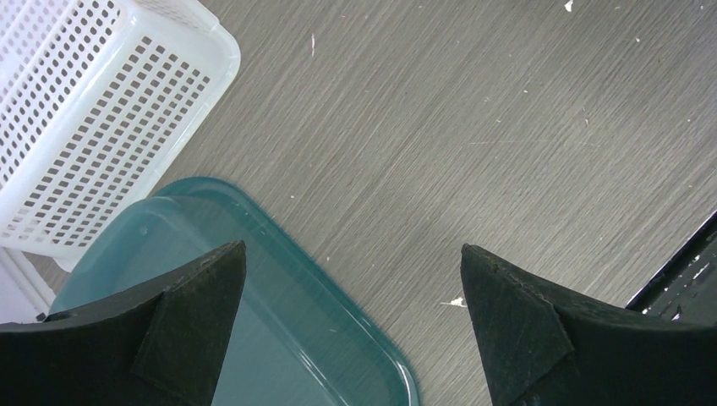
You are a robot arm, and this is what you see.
> How much approach distance remains between the fingertips and the tray at x=278, y=288? Reply in plain English.
Around 9.0 cm to go.
